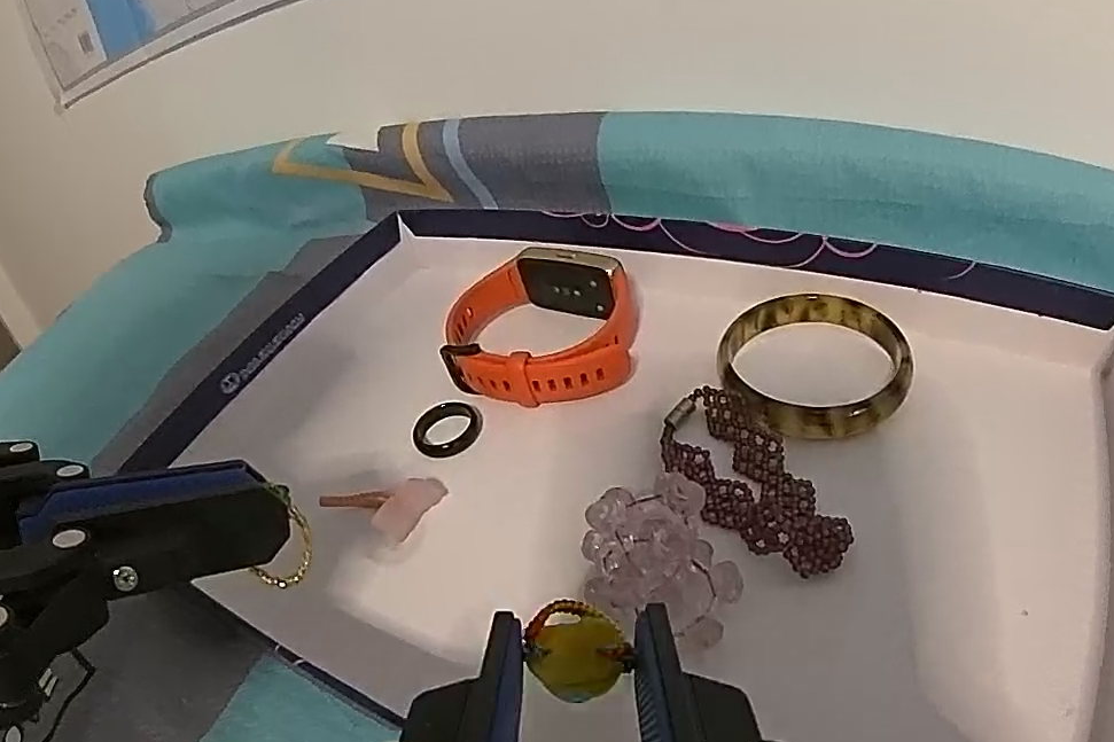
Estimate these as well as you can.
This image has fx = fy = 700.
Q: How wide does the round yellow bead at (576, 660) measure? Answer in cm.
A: About 1.9cm
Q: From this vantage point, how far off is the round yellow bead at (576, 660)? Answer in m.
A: About 0.121m
